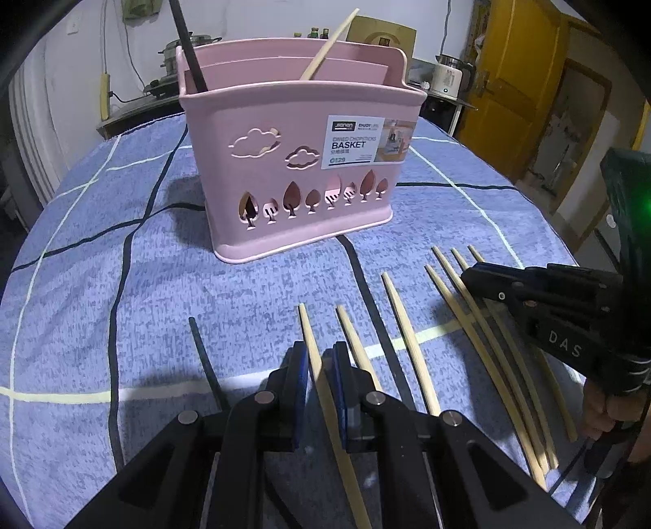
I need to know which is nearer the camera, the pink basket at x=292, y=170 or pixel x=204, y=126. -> Pixel x=204, y=126.
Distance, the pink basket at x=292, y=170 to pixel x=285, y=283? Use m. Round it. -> Approximately 0.07 m.
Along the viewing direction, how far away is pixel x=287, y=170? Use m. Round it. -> Approximately 0.13 m.
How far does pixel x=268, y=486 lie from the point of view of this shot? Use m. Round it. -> Approximately 0.09 m.
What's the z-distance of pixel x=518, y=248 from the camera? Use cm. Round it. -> Approximately 20 cm.
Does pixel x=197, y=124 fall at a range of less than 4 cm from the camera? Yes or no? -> No.
